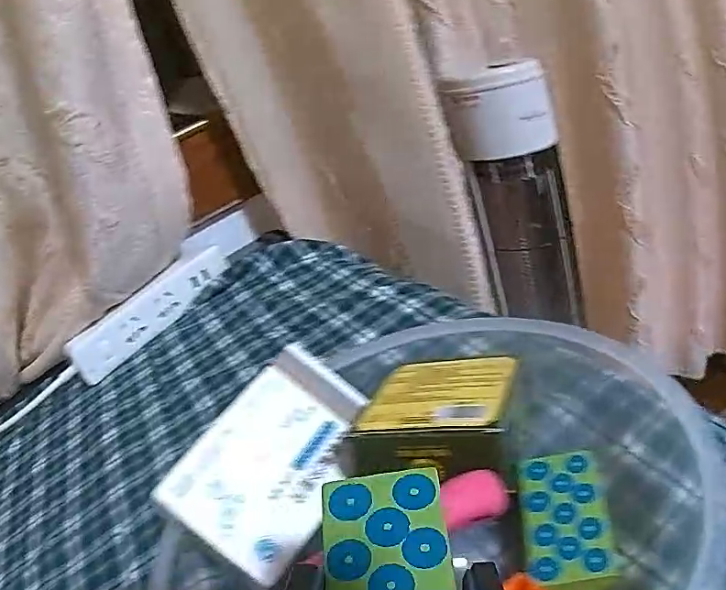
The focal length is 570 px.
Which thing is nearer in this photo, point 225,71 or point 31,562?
point 31,562

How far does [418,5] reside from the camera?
60.1 cm

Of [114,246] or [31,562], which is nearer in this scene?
[31,562]

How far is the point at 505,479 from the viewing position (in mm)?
198

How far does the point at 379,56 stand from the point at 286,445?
0.41 meters

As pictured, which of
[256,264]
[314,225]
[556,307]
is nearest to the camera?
[256,264]

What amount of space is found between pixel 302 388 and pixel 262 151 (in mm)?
416

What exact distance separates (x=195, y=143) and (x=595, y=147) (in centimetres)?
54.5

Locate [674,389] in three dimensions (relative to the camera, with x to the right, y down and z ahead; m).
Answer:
(0.121, 0.032, 0.195)

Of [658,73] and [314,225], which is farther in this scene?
[658,73]

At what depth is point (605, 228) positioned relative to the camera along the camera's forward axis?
2.709 ft

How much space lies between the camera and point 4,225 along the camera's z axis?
0.50 metres

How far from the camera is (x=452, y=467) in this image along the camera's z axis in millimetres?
206

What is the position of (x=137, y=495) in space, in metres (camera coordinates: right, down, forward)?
(-0.138, 0.114, 0.308)

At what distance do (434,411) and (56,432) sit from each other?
0.38 m

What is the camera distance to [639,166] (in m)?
0.75

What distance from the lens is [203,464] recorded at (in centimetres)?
22.4

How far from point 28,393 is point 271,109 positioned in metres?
0.41

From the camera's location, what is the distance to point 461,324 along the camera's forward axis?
0.28 m

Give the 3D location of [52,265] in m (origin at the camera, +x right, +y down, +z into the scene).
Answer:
(-0.340, -0.051, 0.561)

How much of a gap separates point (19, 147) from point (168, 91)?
0.620ft

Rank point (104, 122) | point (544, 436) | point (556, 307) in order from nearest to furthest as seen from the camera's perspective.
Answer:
point (544, 436), point (104, 122), point (556, 307)

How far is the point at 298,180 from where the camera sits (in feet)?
2.12
